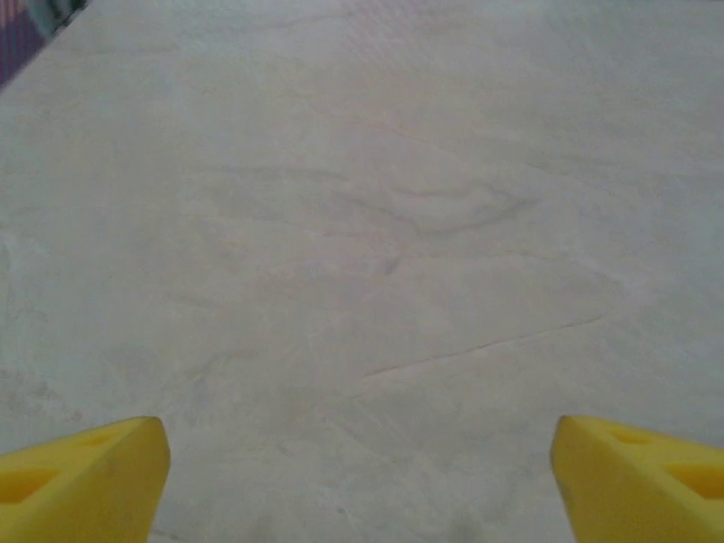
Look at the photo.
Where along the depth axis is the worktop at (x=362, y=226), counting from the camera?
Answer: Looks like 0.214m.
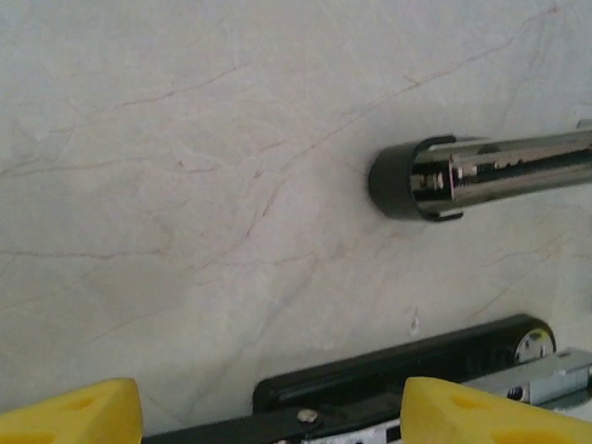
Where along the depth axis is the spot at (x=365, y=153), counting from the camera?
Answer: Looks like 0.172m.
